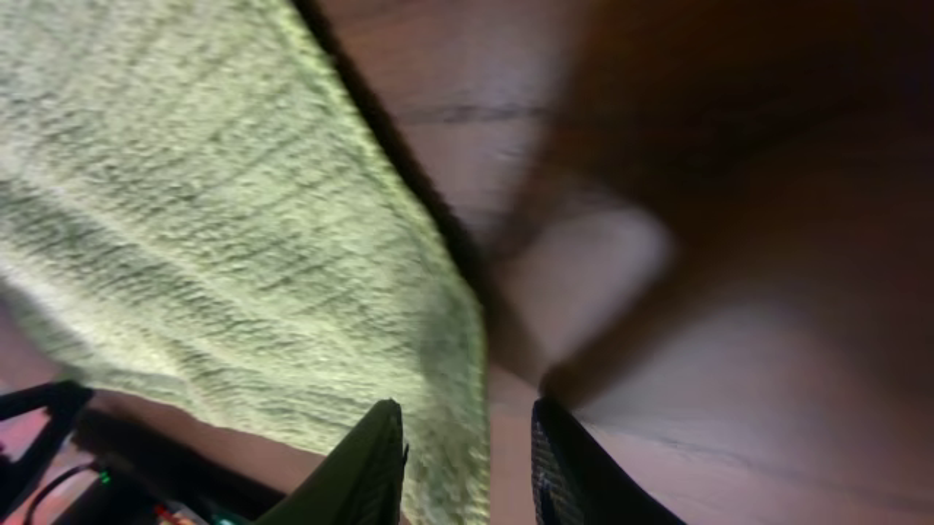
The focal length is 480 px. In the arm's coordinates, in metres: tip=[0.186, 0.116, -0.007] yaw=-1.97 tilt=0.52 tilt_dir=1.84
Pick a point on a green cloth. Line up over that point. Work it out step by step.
Green cloth: at (228, 271)
Where the gripper would land: (463, 429)
Offset right in the picture ≈ -0.063 m
Offset up in the picture ≈ 0.013 m
Picture right, in the arm's axes = (cos(yaw), sin(yaw)) = (cos(-1.97), sin(-1.97)) = (-0.389, -0.921)
Picture up, in the arm's axes = (-sin(yaw), cos(yaw)) = (0.921, -0.389)
Move = offset right · picture right + offset up · picture up = -0.063 · (-0.389, -0.921) + 0.013 · (0.921, -0.389) = (0.036, 0.053) m
Target = tip + move = (0.186, 0.116) + (0.036, 0.053) = (0.222, 0.169) m
Length of the move = √(0.036² + 0.053²) = 0.064 m
Already lined up (within 0.02 m)? 0.064 ≥ 0.02, so no
